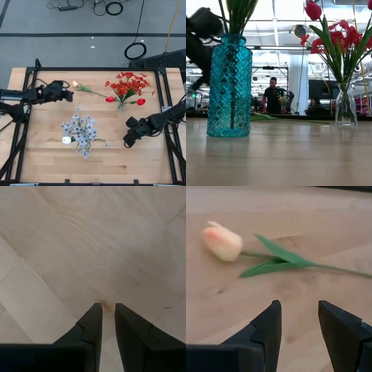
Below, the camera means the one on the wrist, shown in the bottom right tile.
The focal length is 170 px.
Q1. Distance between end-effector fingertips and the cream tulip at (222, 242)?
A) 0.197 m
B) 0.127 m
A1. B

